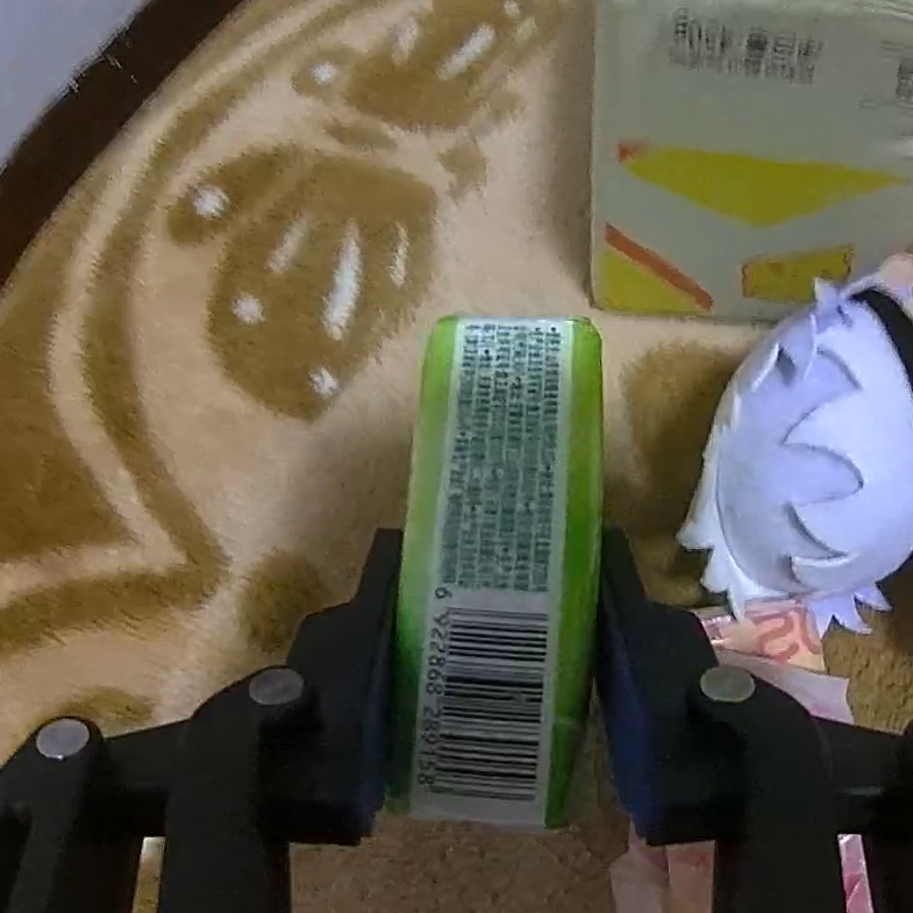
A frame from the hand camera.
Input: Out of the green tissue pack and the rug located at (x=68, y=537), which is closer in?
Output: the green tissue pack
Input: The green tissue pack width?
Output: about 0.027 m
